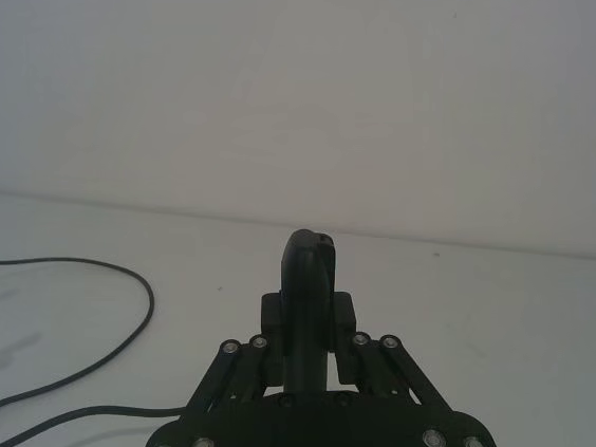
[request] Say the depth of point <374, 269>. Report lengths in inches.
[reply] 19.0 in
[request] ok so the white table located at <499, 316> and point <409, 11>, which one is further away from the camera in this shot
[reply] point <409, 11>
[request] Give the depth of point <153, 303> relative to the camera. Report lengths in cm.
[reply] 39.1 cm
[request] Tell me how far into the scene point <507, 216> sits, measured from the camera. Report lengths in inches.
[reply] 22.4 in
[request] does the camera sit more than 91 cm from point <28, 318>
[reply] no
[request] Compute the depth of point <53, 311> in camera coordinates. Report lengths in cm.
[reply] 37.5 cm
